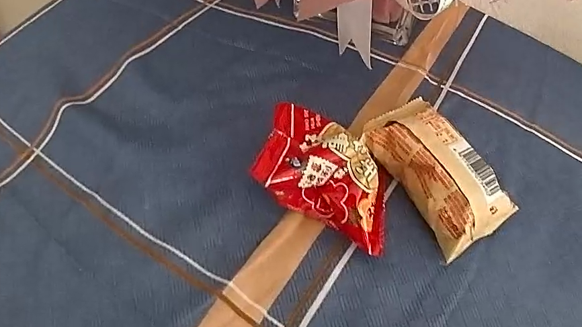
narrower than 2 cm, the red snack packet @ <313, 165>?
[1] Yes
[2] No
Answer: 2
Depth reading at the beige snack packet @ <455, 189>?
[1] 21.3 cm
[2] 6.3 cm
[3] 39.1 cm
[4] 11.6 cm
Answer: 1
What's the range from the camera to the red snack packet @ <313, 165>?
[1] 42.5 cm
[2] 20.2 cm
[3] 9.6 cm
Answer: 2
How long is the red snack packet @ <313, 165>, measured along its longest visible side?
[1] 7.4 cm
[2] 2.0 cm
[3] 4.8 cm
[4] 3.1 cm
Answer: 1
